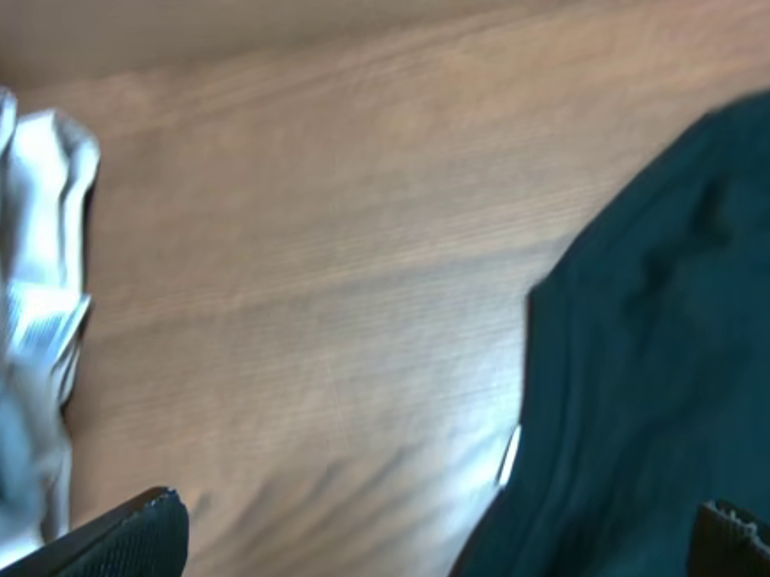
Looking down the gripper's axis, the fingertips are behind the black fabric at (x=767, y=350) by 0.183 m.
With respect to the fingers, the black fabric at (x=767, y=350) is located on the right.
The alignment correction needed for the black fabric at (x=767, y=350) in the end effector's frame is 0.166 m right and 0.070 m down.
